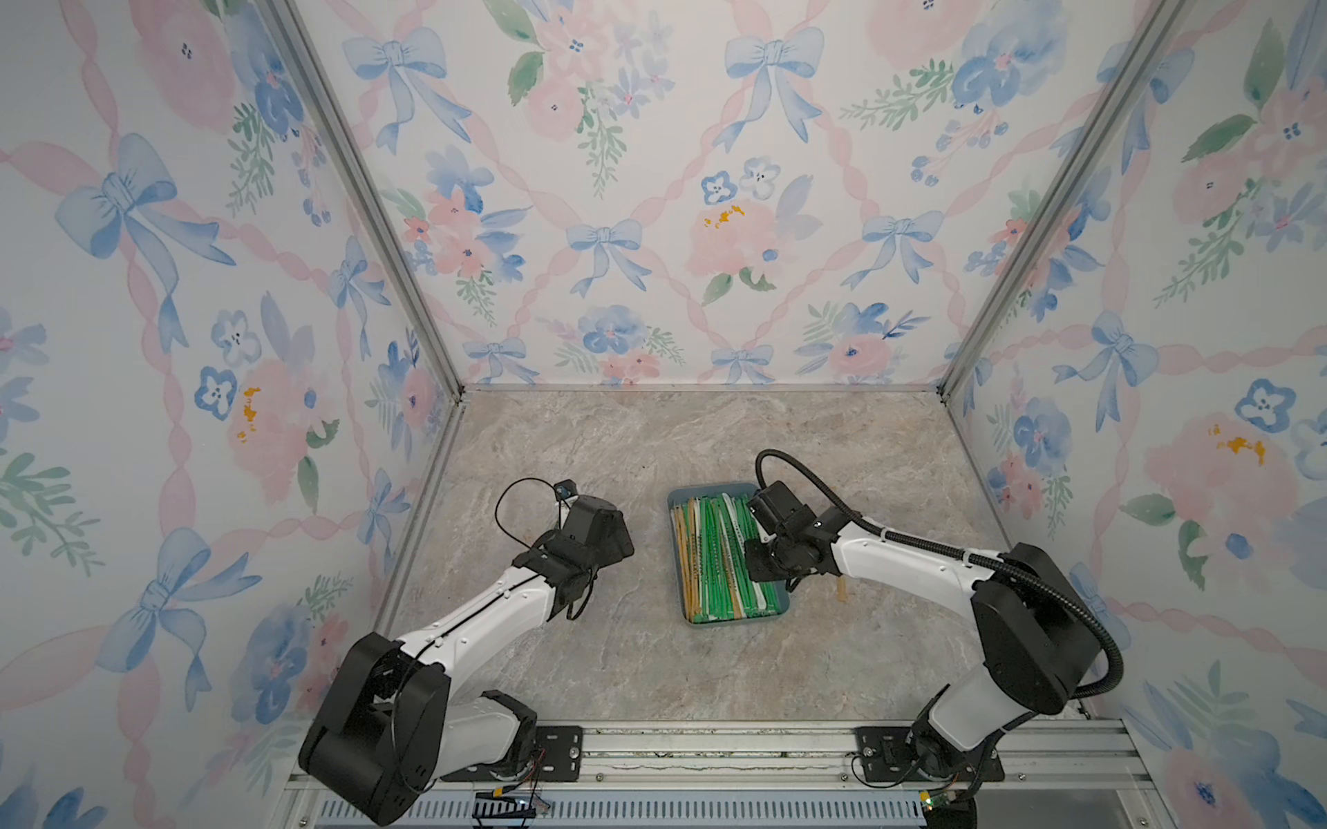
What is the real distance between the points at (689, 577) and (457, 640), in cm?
49.9
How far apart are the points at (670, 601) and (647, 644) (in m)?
0.084
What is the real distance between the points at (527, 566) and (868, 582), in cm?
62.1
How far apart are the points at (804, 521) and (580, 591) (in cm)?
31.7
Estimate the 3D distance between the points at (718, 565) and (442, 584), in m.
0.498
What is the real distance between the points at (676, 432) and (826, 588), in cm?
45.2
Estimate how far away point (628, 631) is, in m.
0.878
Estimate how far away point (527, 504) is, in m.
1.029
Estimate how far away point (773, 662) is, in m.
0.845
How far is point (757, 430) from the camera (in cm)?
116.2
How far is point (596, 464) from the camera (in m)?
1.101
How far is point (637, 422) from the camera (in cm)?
117.3
